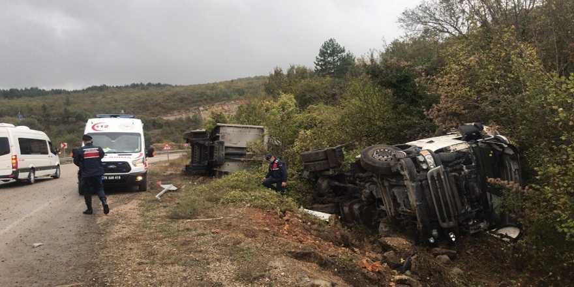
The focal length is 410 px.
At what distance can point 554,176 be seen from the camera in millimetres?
5523

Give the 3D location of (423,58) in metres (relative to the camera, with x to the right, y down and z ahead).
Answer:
(5.24, -3.27, 15.73)

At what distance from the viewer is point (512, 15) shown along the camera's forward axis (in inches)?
475

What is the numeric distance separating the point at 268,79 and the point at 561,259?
33259mm

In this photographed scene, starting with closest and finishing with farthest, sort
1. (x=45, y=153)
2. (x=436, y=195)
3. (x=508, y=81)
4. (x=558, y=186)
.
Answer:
(x=558, y=186) → (x=436, y=195) → (x=508, y=81) → (x=45, y=153)

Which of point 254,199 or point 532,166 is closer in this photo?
point 532,166

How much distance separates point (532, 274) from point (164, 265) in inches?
224

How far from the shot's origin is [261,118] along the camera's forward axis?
1844 cm

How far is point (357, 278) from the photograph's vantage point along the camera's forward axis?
546 cm

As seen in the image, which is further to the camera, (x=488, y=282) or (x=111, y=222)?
(x=111, y=222)

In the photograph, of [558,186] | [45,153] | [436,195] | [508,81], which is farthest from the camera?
[45,153]

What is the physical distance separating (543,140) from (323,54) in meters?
34.5

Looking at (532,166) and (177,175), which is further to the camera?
(177,175)

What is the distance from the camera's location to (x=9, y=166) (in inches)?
580

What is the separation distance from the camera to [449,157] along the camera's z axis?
24.6 ft

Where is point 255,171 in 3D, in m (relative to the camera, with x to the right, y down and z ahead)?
(-1.06, 0.95, 13.77)

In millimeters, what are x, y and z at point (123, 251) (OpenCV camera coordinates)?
(-2458, 1624, 6168)

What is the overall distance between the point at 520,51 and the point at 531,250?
424 cm

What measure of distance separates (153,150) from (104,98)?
66674mm

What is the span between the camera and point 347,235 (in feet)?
25.9

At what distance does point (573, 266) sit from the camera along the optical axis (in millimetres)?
5891

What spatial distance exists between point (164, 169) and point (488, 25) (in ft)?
57.3

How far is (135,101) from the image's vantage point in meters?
70.6
